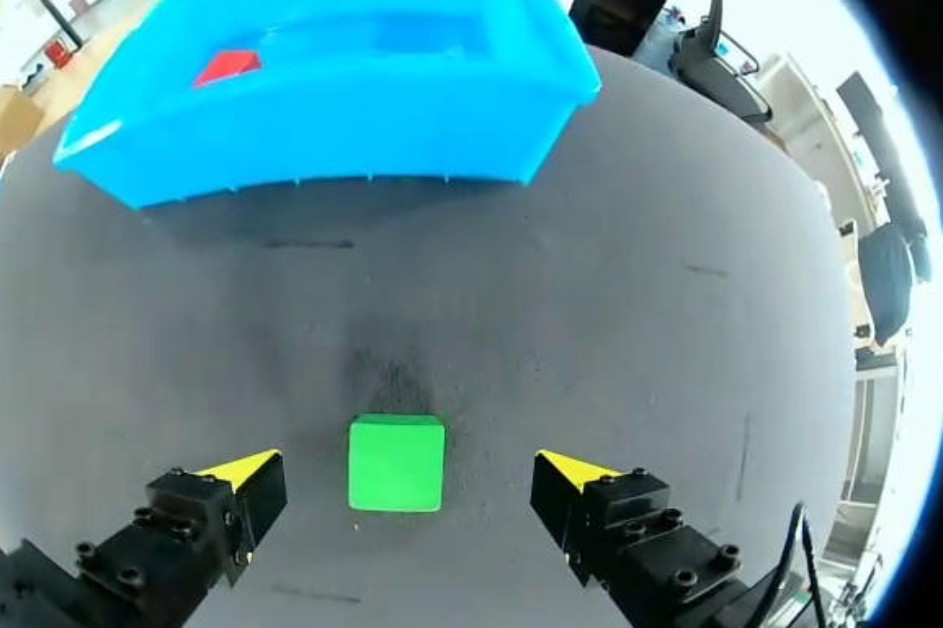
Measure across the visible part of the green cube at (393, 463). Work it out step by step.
True size ≈ 2.8 cm
Endpoints: (348, 463), (443, 463)
Size in the image = 443 - 348 = 95 px
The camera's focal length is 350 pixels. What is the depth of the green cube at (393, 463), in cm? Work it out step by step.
Distance from the camera = focal length · true size / size in the image = 350 · 2.8 / 95 = 10.3 cm
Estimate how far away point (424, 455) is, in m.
0.10
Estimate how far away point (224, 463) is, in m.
0.12
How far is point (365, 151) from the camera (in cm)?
12.1
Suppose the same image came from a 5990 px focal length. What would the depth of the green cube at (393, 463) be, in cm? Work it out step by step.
Distance from the camera = focal length · true size / size in the image = 5990 · 2.8 / 95 = 176.5 cm
